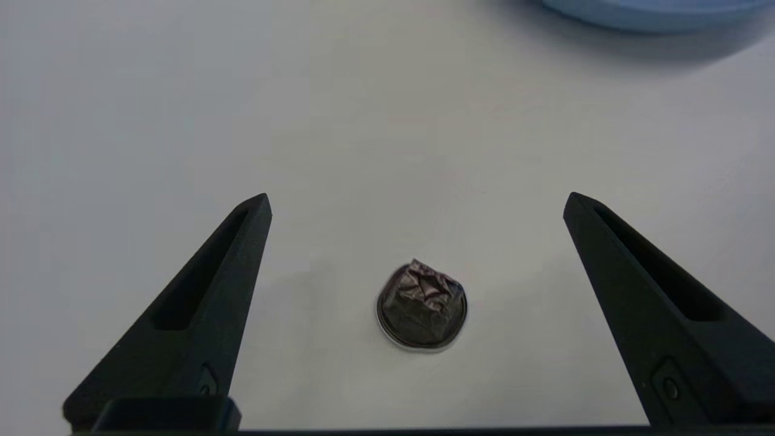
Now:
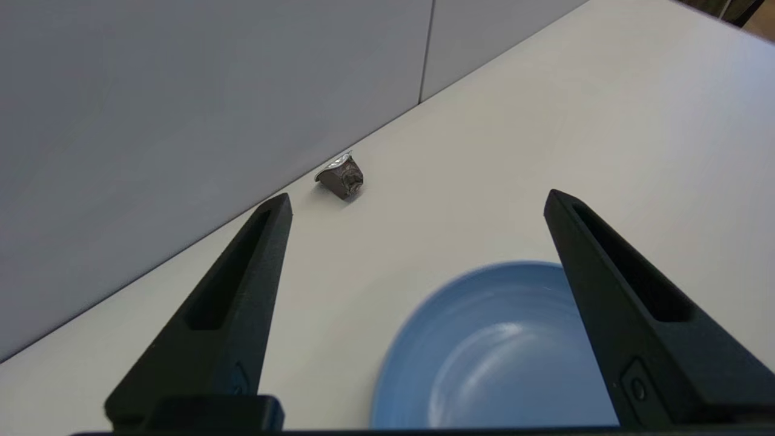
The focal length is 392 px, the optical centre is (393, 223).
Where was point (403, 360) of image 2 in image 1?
out of view
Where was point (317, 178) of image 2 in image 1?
out of view
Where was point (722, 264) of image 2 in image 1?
out of view
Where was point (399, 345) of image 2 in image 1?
out of view
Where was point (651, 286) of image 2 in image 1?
on the gripper
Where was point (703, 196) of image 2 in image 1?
out of view
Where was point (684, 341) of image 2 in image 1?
on the gripper
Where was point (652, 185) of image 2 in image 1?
out of view
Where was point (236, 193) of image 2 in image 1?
out of view
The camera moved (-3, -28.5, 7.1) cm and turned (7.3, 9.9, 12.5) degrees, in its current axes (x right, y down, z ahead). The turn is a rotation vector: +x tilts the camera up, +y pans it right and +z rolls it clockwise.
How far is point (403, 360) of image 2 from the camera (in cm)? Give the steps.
Match in image 1: out of view, so can't triangulate
Depth by eye ≈ 22.4 cm
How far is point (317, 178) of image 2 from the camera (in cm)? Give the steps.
Match in image 1: out of view, so can't triangulate
Depth by eye ≈ 30.5 cm
